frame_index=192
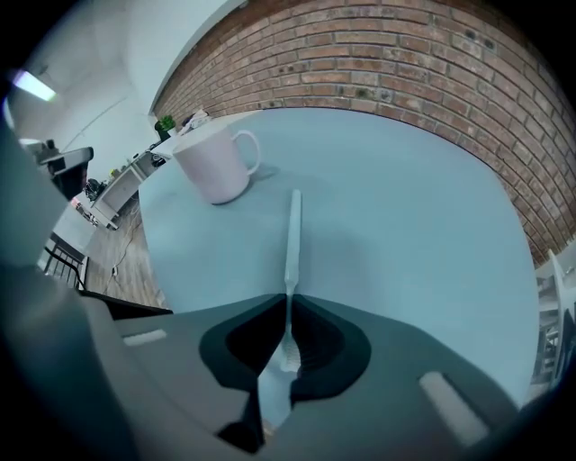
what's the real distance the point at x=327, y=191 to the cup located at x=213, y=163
138 millimetres
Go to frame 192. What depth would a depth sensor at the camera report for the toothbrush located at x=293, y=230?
129 millimetres
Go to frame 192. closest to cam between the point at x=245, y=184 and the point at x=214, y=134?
the point at x=214, y=134
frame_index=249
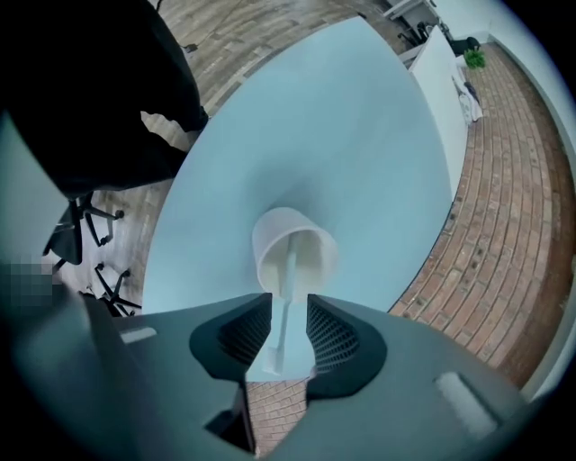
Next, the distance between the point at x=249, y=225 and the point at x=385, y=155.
277 millimetres
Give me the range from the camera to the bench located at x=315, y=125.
163 millimetres
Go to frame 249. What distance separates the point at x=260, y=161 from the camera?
162 millimetres
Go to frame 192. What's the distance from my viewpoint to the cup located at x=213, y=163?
136 millimetres
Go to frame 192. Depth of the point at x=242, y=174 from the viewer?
171 millimetres
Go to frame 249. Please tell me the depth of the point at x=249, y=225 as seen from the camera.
186 millimetres
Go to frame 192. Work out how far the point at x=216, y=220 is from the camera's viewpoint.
155 millimetres
